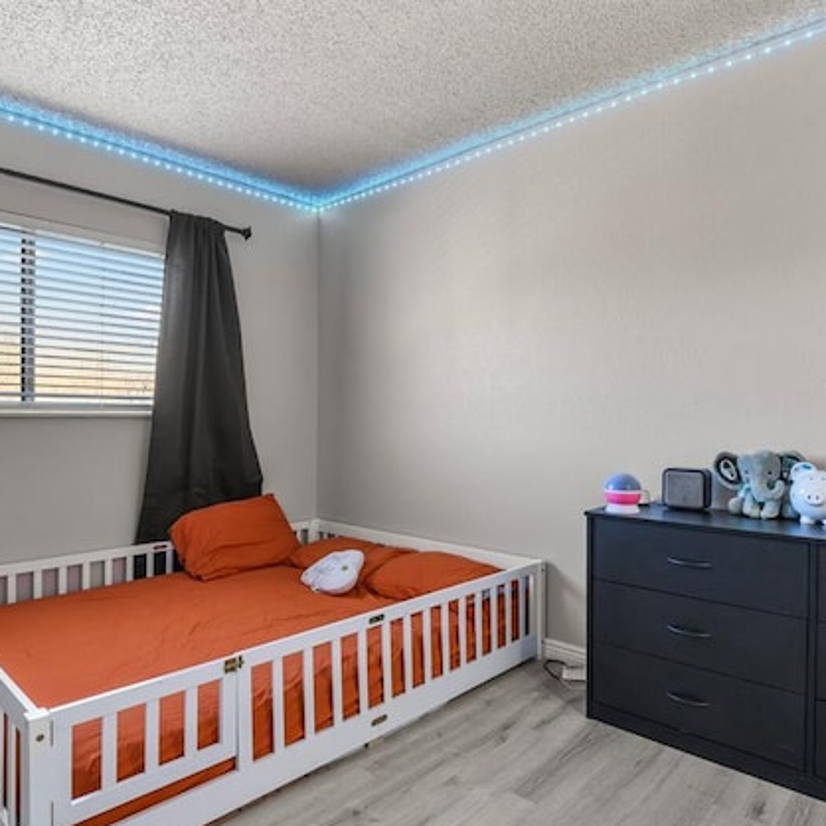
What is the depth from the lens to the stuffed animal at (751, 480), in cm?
210.5
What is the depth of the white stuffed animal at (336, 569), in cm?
281.6
